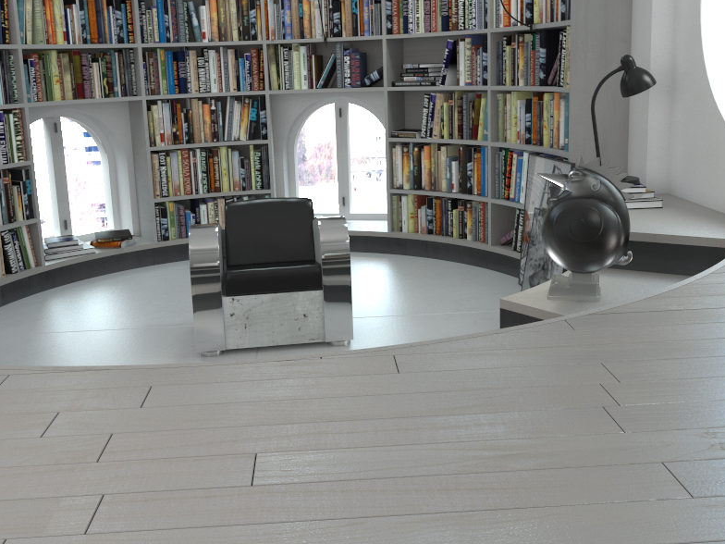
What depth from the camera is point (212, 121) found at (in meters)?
6.26

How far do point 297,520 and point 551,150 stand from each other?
13.0 ft

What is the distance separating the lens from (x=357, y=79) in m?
6.14

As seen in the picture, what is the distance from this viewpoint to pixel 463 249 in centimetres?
597

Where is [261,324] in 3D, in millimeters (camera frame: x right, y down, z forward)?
(-524, 268, 4253)

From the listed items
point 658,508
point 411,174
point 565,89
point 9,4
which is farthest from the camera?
point 411,174

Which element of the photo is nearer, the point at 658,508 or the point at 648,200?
the point at 658,508

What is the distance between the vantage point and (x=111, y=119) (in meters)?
6.21

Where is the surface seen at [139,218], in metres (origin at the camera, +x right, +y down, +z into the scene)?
(-1.77, -0.42, 6.47)

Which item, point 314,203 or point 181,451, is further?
point 314,203

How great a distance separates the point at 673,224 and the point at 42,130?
22.6 m

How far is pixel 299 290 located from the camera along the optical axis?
13.9ft

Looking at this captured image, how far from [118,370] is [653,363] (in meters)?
1.37

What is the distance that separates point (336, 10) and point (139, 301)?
8.52ft

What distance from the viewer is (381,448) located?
1683mm

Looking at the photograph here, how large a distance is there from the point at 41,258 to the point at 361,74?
2.67 meters

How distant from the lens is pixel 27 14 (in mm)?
5309

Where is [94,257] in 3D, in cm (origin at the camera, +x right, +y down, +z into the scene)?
(-195, -11, 595)

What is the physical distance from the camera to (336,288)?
426 centimetres

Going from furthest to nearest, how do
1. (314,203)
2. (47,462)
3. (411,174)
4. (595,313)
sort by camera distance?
(314,203) > (411,174) > (595,313) > (47,462)

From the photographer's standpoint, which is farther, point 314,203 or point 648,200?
point 314,203

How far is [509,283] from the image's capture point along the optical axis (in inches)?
214

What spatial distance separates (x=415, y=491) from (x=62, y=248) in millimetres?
4936
